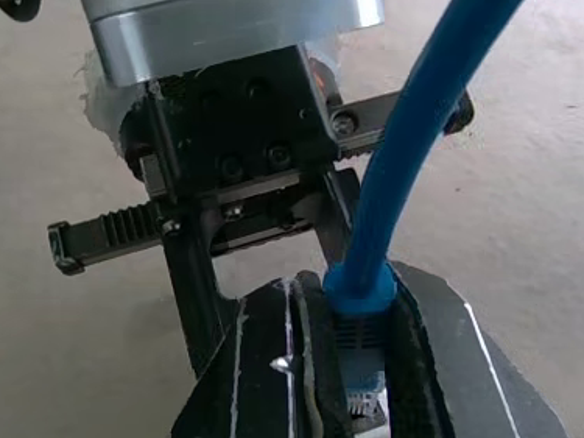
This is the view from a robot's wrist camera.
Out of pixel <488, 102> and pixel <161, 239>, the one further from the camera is pixel <488, 102>.
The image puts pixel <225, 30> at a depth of 86 millimeters.
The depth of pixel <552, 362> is 160 millimeters.
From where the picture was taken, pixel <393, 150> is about 69 millimeters away.
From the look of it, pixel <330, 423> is 63 millimeters from the camera.
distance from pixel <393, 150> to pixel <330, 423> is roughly 30 millimeters
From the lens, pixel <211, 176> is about 126 millimeters away.
